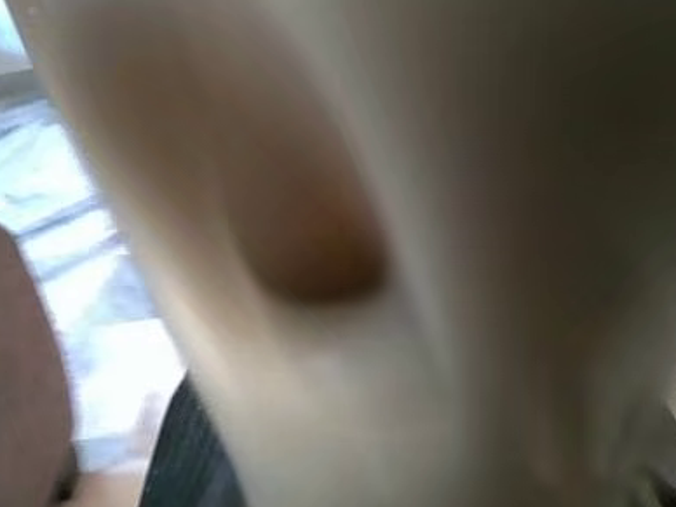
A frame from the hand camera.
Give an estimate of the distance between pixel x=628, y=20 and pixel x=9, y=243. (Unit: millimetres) 897 mm
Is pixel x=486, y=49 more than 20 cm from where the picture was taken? no
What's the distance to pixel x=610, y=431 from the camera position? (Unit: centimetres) 7.1 cm
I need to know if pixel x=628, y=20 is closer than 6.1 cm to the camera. no
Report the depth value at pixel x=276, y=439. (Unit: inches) 2.9 in
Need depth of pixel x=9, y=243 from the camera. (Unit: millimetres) 865 mm
